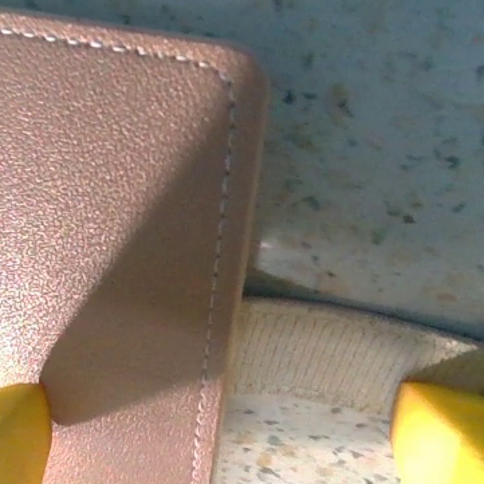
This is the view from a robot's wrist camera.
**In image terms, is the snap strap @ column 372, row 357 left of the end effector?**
no

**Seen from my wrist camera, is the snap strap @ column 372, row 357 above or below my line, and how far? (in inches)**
0.5 inches up

